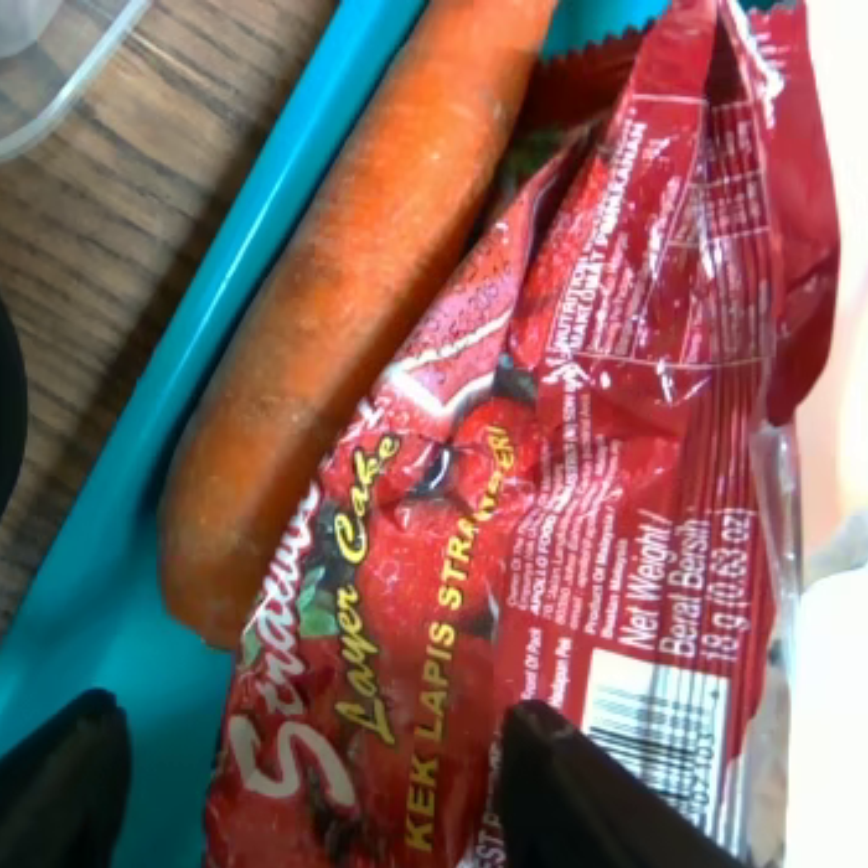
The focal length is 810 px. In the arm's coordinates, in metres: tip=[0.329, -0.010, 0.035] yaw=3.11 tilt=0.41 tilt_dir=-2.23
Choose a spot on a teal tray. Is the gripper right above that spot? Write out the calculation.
Teal tray: at (97, 636)
Where the gripper would land: (309, 733)
Error right in the image ≈ -0.025 m
Error up in the image ≈ 0.000 m
Image right, in the arm's axes = (cos(yaw), sin(yaw)) = (cos(3.11), sin(3.11)) = (-1.000, 0.032)
Image up, in the arm's axes = (-sin(yaw), cos(yaw)) = (-0.032, -1.000)
Move = error right · image right + error up · image up = -0.025 · (-1.000, 0.032) + 0.000 · (-0.032, -1.000) = (0.025, -0.001) m
Goal = tip + move = (0.329, -0.010) + (0.025, -0.001) = (0.354, -0.011) m
Length of the move = √(0.025² + (-0.001)²) = 0.025 m
Lined up (within 0.02 m)? 0.025 ≥ 0.02, so no
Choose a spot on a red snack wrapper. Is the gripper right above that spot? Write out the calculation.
Red snack wrapper: at (539, 549)
Where the gripper would land: (309, 733)
Error right in the image ≈ 0.033 m
Error up in the image ≈ 0.018 m
Image right, in the arm's axes = (cos(yaw), sin(yaw)) = (cos(3.11), sin(3.11)) = (-1.000, 0.032)
Image up, in the arm's axes = (-sin(yaw), cos(yaw)) = (-0.032, -1.000)
Move = error right · image right + error up · image up = 0.033 · (-1.000, 0.032) + 0.018 · (-0.032, -1.000) = (-0.034, -0.017) m
Goal = tip + move = (0.329, -0.010) + (-0.034, -0.017) = (0.295, -0.027) m
Length of the move = √((-0.034)² + (-0.017)²) = 0.038 m
Lined up (within 0.02 m)? 0.038 ≥ 0.02, so no
